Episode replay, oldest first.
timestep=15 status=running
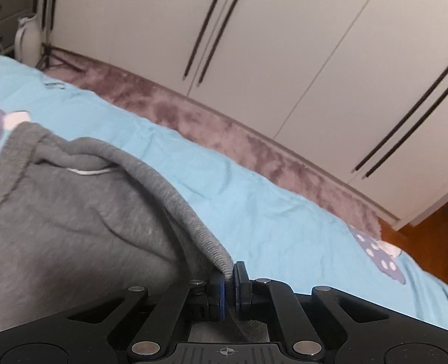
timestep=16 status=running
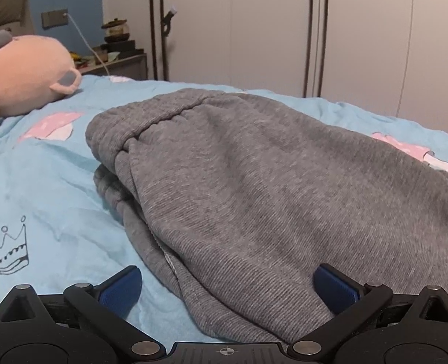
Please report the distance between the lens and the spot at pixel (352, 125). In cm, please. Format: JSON {"value_cm": 35.2}
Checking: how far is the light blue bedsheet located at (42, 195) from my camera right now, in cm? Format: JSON {"value_cm": 23.0}
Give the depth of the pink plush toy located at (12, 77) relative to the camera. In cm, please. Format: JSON {"value_cm": 42.8}
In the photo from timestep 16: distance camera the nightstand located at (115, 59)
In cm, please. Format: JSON {"value_cm": 127.6}
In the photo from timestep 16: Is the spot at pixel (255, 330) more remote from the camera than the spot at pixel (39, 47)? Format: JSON {"value": false}
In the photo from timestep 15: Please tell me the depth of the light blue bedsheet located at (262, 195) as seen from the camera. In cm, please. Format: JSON {"value_cm": 34.0}
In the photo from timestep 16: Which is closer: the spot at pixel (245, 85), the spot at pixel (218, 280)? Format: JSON {"value": "spot at pixel (218, 280)"}
